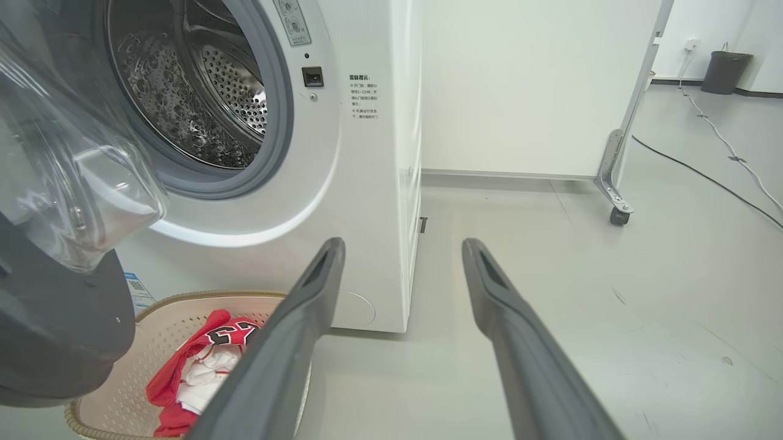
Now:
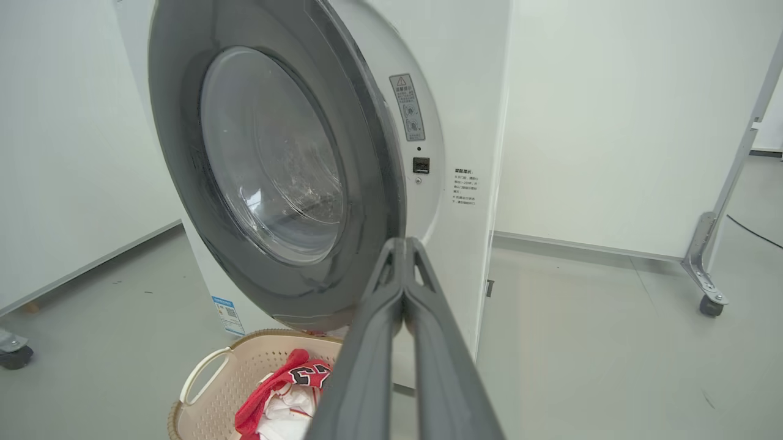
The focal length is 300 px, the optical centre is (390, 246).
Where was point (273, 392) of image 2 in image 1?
[190, 358]
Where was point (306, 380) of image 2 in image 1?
[226, 339]
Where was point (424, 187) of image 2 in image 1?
[321, 105]
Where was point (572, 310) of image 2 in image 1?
[500, 236]
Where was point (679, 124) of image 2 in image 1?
[590, 40]
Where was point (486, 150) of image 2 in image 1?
[380, 49]
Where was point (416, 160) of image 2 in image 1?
[306, 71]
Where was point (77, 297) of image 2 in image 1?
out of view
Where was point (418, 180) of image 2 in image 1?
[312, 96]
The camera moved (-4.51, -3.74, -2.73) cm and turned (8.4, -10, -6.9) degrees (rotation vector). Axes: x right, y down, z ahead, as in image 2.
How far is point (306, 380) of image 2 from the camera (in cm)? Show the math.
In image 1: (226, 339)
Lens distortion: small
Without the rotation = (226, 339) rotated by (-8.4, 10, 6.9) degrees = (270, 363)
Disparity in x = 270 - 306 = -36 px
Pixels from centre = 270 - 390 = -120 px
Depth = (focal length * move right - pixels from centre * move ahead) / disparity = (300 * (-4.51) - (-120) * (-2.73)) / (-36) = (-1353 - 327.6) / (-36) = -1680.6 / (-36) = 46.7 cm
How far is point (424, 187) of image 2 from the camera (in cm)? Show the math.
In image 1: (321, 105)
Lens distortion: small
Without the rotation = (321, 105) rotated by (-8.4, 10, 6.9) degrees = (390, 154)
Disparity in x = 390 - 424 = -34 px
Pixels from centre = 390 - 390 = 0 px
Depth = (focal length * move right - pixels from centre * move ahead) / disparity = (300 * (-4.51) - 0 * (-2.73)) / (-34) = (-1353 - 0) / (-34) = -1353 / (-34) = 39.8 cm
